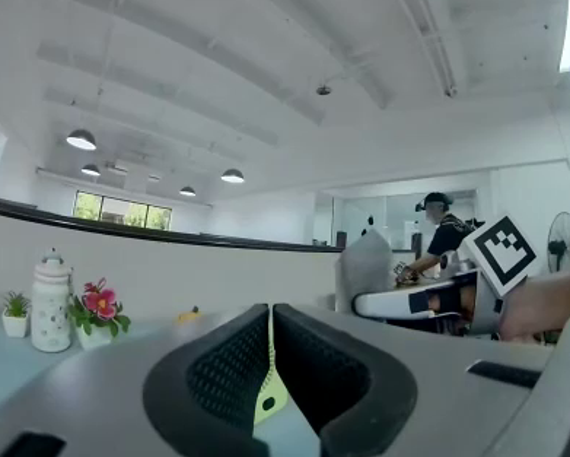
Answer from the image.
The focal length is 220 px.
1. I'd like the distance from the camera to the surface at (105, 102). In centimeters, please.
318 cm
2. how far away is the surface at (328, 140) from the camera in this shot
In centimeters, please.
442 cm
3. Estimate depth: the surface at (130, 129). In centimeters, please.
407 cm
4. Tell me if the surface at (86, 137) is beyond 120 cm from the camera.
yes
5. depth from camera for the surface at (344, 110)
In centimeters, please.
387 cm
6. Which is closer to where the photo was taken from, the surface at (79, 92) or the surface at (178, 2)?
the surface at (178, 2)
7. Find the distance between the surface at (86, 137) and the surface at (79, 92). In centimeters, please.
159 cm
